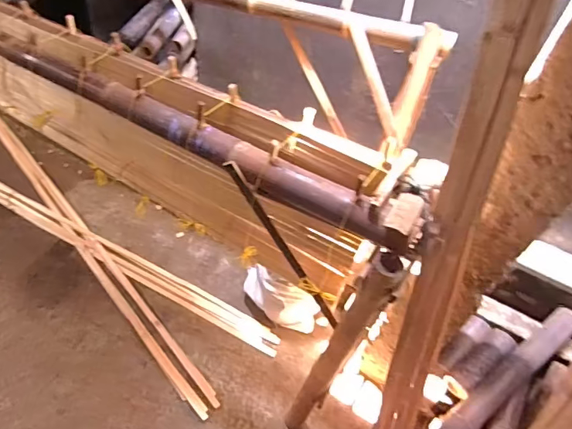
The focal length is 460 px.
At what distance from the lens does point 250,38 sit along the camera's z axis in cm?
181.9

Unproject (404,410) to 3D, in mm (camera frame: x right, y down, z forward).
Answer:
(250, 438, 1130)

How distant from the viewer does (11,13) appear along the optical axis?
4.048ft

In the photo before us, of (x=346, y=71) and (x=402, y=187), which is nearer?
(x=402, y=187)

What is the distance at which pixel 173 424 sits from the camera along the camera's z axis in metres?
1.441

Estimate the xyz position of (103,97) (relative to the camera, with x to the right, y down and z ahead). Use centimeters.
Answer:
(-46.7, -29.9, 108.5)

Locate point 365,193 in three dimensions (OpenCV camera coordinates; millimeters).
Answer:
(134, -40, 877)

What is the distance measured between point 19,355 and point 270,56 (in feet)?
4.806

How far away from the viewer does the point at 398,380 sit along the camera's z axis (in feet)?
3.668

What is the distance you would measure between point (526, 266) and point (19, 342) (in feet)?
5.944

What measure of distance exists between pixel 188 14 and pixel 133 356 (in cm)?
138.5

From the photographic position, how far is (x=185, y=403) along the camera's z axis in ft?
4.858

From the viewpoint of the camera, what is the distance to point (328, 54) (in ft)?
5.760

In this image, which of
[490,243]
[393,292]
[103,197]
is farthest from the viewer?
[103,197]

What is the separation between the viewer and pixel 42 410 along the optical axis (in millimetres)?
1381

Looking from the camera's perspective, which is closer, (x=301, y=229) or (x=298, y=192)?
(x=298, y=192)

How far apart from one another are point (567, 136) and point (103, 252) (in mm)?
1521

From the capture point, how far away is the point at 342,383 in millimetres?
1633

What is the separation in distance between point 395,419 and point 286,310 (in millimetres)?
520

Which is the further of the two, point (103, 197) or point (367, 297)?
point (103, 197)

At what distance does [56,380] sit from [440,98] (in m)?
1.567

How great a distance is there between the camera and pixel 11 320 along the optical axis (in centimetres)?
154.8

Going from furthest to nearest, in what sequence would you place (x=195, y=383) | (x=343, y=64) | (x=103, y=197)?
(x=103, y=197) → (x=343, y=64) → (x=195, y=383)
